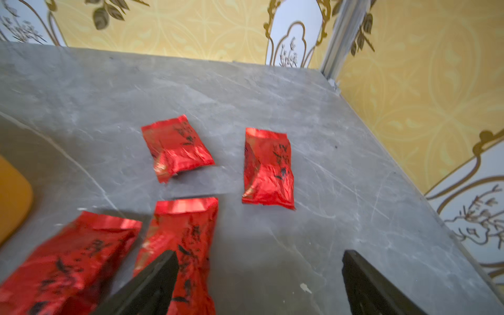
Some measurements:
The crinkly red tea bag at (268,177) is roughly five centimetres across.
